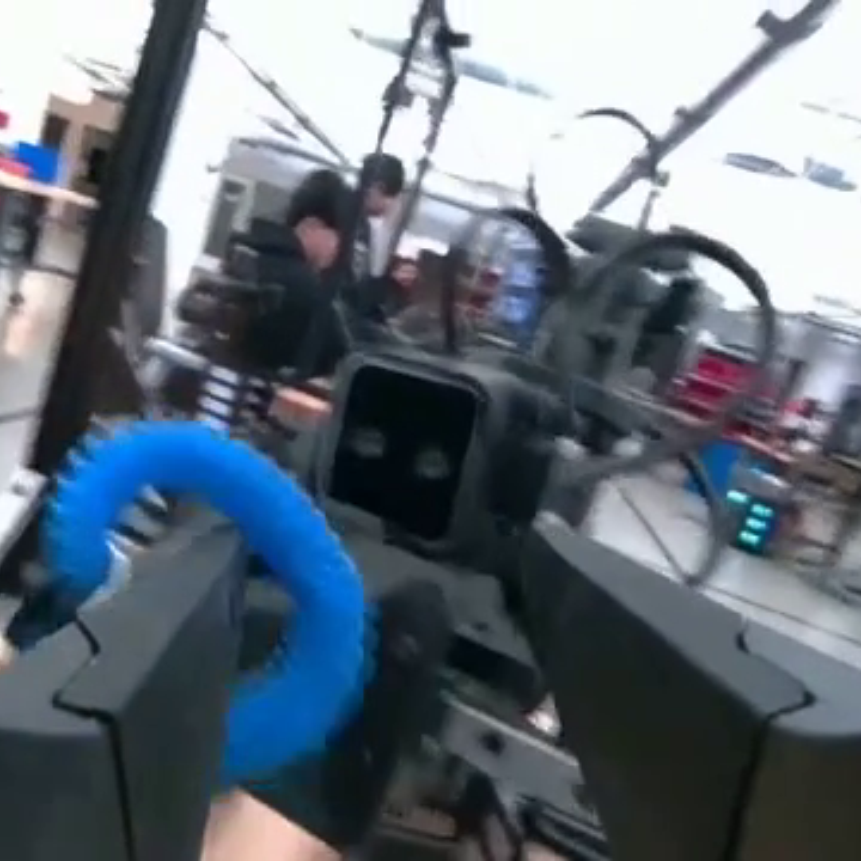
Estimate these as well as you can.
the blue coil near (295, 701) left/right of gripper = left
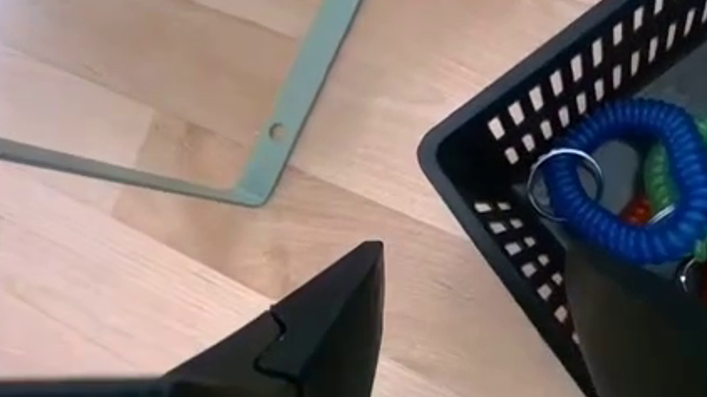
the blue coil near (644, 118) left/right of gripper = right
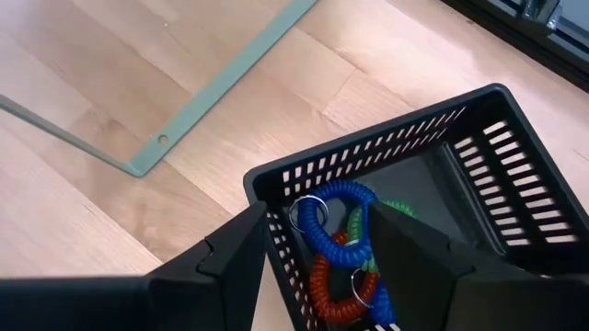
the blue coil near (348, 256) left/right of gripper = right
